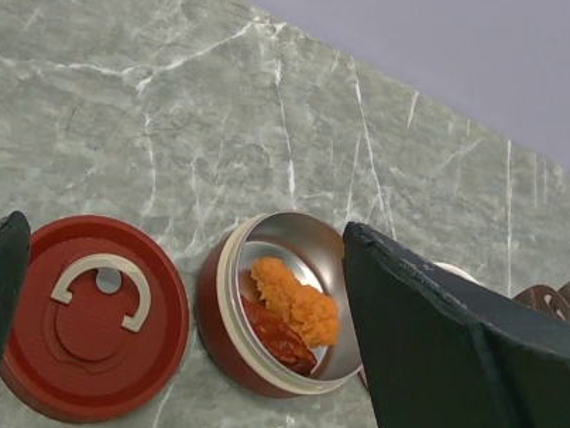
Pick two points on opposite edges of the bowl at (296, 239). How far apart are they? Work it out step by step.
Physical size ~ 11.0 cm
Edge pixels: (260, 215), (287, 398)
Apparent size = sqrt((287 - 260)**2 + (398 - 215)**2) = 185 px
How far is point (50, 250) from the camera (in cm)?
32.3
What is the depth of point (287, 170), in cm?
46.2
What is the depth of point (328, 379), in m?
0.339
